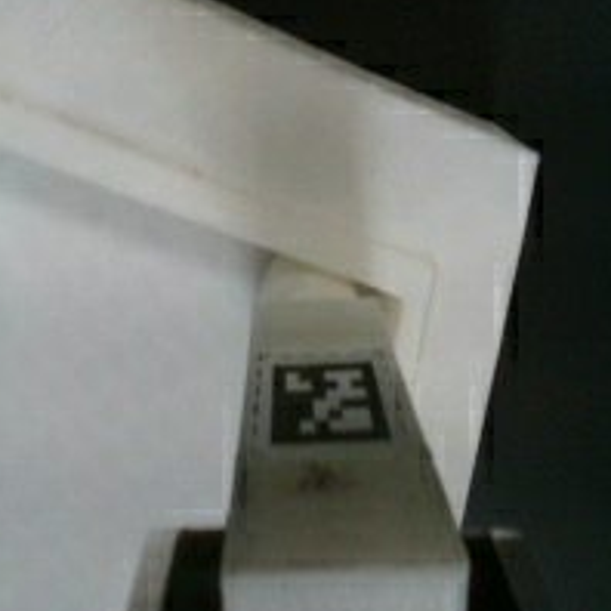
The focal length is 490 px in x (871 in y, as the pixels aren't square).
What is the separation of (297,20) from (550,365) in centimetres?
10.4

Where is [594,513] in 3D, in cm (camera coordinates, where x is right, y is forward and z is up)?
(10.4, 17.6, -4.2)

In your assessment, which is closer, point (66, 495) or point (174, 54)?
point (174, 54)

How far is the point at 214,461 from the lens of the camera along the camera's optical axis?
0.16 meters

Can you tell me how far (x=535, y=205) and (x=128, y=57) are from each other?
119 millimetres

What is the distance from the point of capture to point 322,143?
115mm

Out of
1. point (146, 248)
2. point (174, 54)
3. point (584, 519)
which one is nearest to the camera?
point (174, 54)

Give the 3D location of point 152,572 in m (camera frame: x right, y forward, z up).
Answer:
(-0.023, 0.073, -0.023)

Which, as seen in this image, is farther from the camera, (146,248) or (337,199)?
(146,248)

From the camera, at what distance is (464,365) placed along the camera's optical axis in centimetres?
12.9

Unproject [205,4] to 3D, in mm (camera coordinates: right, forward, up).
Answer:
(-22, 108, 37)

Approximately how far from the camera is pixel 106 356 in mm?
149

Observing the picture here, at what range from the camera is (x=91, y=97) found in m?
0.11

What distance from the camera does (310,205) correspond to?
11.8 cm

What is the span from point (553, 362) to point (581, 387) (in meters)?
0.01

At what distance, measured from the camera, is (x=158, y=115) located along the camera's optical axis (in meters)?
0.11

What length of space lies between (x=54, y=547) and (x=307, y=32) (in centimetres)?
12.4

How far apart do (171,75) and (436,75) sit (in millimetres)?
76

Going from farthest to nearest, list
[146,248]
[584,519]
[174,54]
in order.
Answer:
1. [584,519]
2. [146,248]
3. [174,54]

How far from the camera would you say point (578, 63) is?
0.472 feet

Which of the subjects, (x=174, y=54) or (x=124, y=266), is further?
(x=124, y=266)

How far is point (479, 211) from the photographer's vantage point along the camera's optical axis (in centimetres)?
12.1

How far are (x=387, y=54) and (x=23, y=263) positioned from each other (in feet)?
0.36
